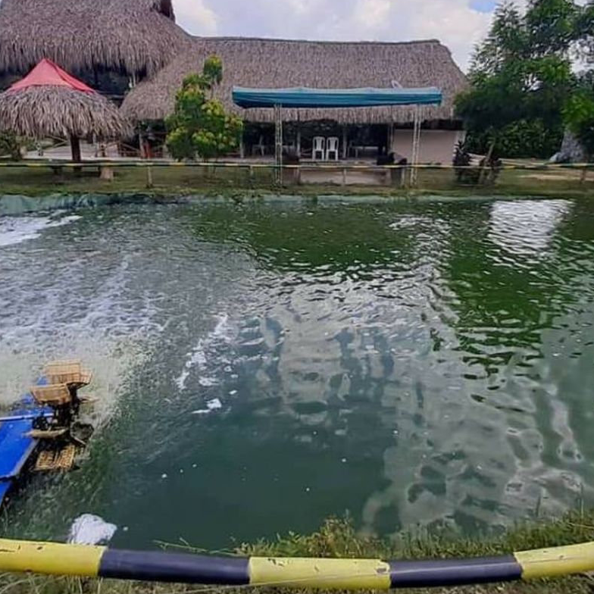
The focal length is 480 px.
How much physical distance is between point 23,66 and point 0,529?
2048cm

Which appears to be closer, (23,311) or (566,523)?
(566,523)

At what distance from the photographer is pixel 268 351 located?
5539mm

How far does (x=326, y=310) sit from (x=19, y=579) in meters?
4.93

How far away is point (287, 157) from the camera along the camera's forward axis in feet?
58.3

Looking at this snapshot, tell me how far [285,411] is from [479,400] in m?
1.86

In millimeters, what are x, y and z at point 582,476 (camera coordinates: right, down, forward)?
(2138, 1336, 3705)

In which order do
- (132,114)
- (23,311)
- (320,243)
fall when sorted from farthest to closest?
1. (132,114)
2. (320,243)
3. (23,311)

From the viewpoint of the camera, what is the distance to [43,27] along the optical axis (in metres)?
18.0

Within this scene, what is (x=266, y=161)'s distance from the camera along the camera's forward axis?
19085 mm

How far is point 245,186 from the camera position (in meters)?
14.2

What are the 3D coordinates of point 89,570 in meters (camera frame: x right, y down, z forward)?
(-0.54, 0.71, 1.28)

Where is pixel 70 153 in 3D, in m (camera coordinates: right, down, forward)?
(-9.68, -6.13, 19.79)

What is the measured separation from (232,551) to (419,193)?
1267cm

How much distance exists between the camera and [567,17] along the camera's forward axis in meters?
14.4

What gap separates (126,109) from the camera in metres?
17.7

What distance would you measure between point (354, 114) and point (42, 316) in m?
14.6

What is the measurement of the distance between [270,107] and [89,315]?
41.5 ft

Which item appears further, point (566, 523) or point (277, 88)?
point (277, 88)

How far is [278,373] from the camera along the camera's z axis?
5.11 metres

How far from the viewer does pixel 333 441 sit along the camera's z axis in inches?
162

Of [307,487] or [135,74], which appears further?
[135,74]

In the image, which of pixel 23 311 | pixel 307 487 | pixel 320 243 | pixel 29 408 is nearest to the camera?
pixel 307 487
